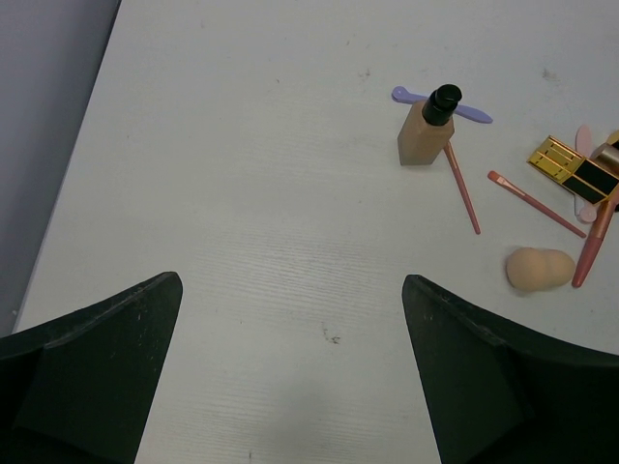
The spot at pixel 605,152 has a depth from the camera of 0.35 m.
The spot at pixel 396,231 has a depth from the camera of 0.35 m.
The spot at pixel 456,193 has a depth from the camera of 0.36 m.
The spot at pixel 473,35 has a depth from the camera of 0.40 m.
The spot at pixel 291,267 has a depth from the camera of 0.34 m.
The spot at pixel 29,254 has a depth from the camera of 0.37 m.
